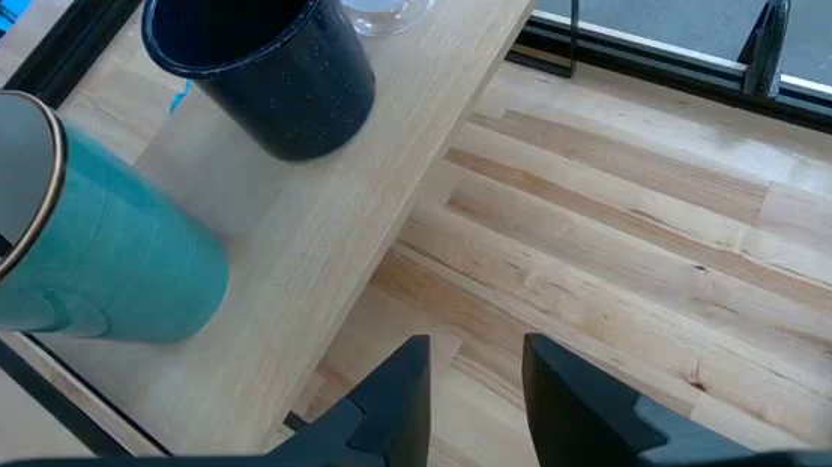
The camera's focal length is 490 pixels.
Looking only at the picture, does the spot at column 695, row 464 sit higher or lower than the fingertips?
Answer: lower
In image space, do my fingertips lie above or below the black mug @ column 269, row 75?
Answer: below
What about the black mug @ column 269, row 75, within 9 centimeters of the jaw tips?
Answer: no
